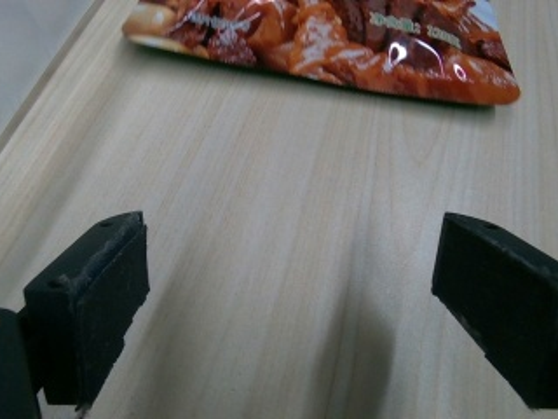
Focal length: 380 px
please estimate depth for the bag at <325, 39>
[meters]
It's roughly 0.162 meters from the lens.
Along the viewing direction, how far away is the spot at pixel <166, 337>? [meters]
About 0.107 meters from the camera.
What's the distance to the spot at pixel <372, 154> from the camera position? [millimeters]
About 148 millimeters from the camera.
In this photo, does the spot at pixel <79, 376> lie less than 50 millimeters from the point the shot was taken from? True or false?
false
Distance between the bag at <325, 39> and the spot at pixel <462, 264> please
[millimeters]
Just about 115 millimeters.
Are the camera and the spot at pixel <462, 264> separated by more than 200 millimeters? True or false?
false
